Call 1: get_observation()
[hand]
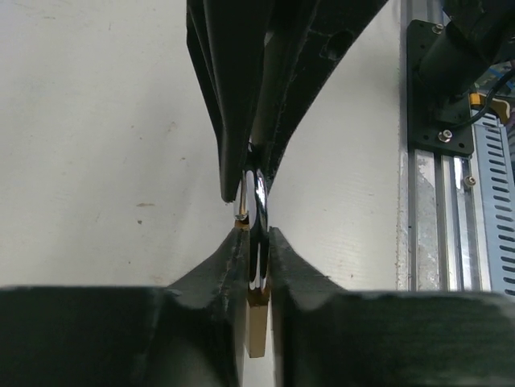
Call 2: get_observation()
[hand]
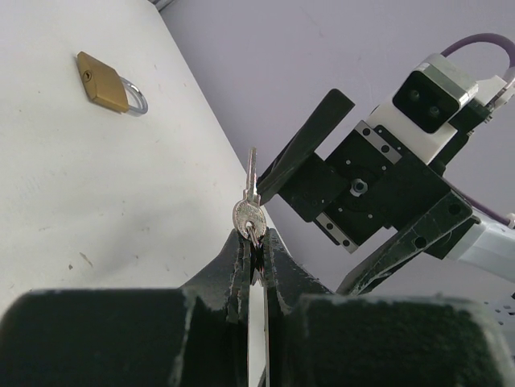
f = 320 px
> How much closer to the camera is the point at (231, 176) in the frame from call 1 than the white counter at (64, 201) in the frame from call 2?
14.4 cm
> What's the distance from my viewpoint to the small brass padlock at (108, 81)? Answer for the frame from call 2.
38.8 cm
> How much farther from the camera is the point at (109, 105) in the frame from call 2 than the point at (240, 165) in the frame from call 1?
25.5 cm
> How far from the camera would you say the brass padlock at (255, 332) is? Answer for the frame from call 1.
13.7 cm
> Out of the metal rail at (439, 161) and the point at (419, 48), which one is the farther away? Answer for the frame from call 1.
the point at (419, 48)
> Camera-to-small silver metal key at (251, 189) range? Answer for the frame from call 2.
13.4 cm
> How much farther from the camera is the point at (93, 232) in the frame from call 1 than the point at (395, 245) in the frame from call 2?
5.1 cm
